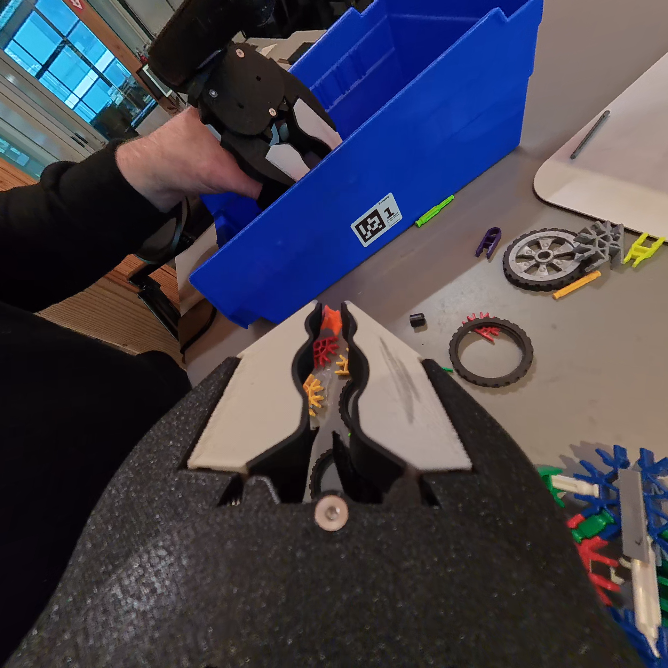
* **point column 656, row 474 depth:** 10.1 centimetres
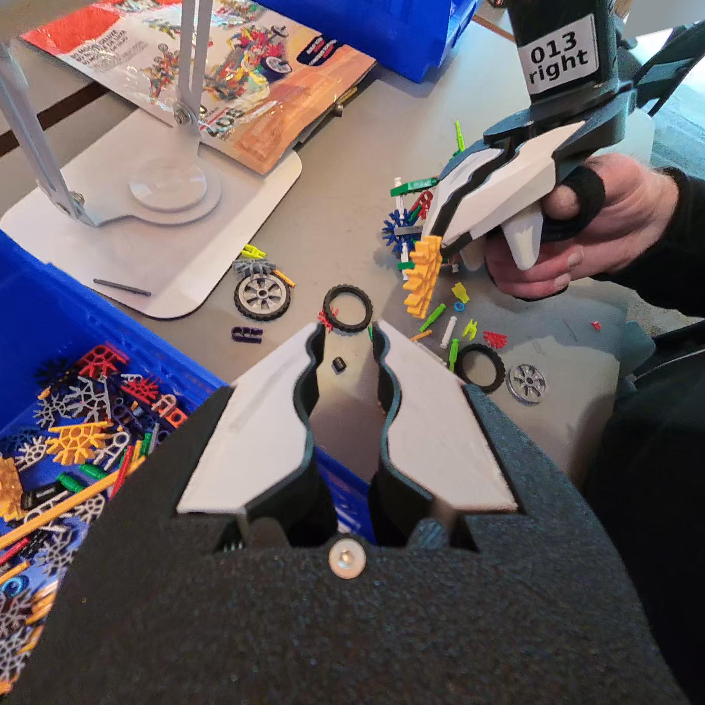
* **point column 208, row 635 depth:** 4.3 centimetres
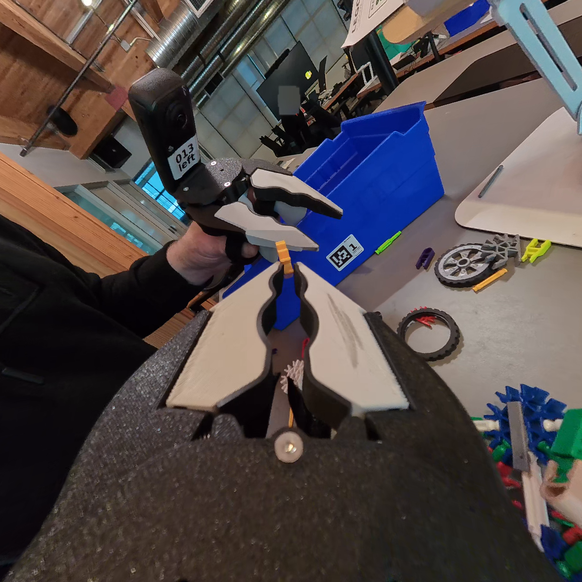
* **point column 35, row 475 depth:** 17.2 centimetres
